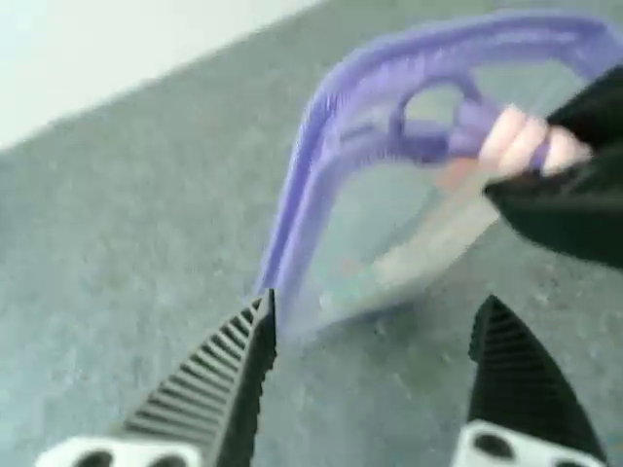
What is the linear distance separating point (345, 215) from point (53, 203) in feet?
0.911

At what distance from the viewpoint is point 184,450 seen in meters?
0.072

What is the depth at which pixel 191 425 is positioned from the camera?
0.079 meters

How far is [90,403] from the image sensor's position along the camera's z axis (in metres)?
0.321

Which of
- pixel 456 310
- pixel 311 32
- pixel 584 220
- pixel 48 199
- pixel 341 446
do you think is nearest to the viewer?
pixel 584 220

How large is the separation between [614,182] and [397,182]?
0.290 metres

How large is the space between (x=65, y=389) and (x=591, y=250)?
356mm

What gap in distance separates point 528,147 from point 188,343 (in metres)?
0.288

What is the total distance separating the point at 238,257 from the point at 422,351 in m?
0.160

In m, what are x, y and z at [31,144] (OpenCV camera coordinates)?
(-0.292, -0.093, 0.462)

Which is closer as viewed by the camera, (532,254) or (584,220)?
(584,220)

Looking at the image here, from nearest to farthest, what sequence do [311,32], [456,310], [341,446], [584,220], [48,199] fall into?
[584,220]
[341,446]
[456,310]
[48,199]
[311,32]

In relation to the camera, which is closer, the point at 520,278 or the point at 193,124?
the point at 520,278

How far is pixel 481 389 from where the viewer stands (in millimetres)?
88

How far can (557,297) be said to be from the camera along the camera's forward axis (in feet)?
1.012

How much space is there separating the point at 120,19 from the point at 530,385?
471 mm

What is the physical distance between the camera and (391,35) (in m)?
0.457

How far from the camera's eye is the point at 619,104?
0.339ft

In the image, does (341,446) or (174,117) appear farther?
(174,117)

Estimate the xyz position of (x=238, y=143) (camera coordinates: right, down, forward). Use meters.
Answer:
(-0.068, -0.086, 0.420)

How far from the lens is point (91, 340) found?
0.345m

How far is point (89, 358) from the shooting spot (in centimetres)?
33.8

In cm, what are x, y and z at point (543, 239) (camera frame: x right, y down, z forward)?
(5.4, 0.1, 10.3)
